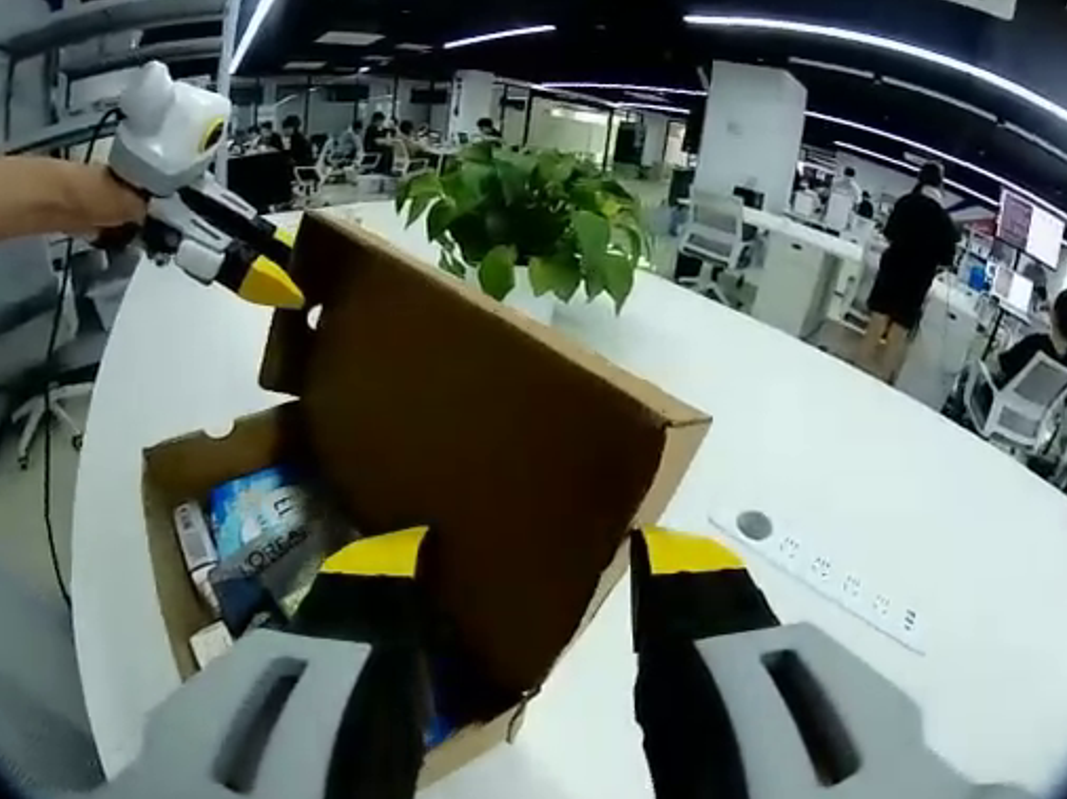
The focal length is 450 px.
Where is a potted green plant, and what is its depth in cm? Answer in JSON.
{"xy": [542, 220], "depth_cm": 56.3}
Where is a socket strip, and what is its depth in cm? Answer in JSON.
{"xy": [806, 561], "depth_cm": 32.7}
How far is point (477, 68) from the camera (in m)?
5.79
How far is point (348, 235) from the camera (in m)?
0.27
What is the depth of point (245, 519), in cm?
28.0
